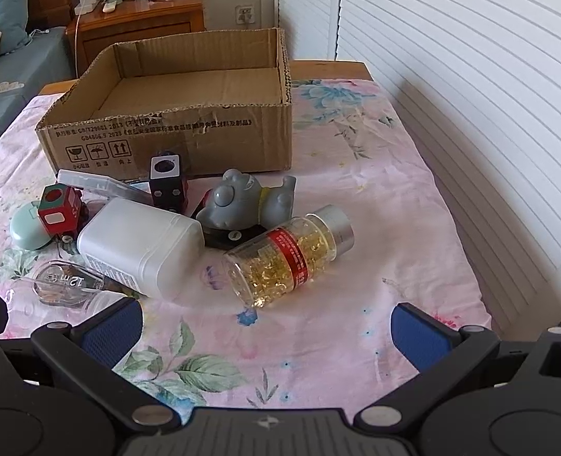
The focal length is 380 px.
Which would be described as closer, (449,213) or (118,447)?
(118,447)

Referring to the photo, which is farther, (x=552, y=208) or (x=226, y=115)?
(x=552, y=208)

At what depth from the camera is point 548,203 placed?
0.366 metres

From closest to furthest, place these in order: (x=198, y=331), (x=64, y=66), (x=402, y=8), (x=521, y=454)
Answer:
(x=521, y=454), (x=198, y=331), (x=402, y=8), (x=64, y=66)

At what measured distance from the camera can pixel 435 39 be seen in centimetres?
50.7

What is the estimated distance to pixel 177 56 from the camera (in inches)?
20.01

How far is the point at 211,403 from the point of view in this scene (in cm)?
22.6

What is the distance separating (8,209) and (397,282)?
1.301 feet

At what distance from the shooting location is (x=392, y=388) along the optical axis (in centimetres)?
22.7

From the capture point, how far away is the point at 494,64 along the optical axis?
403 mm

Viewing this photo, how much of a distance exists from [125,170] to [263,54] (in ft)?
0.919

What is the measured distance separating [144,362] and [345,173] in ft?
0.833

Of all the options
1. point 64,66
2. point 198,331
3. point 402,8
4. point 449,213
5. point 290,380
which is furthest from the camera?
point 64,66

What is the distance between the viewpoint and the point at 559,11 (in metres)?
0.274

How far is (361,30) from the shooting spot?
29.05 inches

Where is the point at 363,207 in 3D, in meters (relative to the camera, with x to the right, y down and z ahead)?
(0.075, -0.018, 0.343)

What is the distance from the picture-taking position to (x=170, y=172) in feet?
1.021

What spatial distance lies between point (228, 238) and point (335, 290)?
9.5 cm

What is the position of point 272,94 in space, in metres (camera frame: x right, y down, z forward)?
(-0.010, -0.167, 0.466)

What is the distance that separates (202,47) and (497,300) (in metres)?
0.554

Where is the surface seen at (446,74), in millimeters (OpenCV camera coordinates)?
(249, -225, 505)

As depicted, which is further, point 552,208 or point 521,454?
point 552,208

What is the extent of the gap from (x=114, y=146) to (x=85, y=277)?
0.130 m
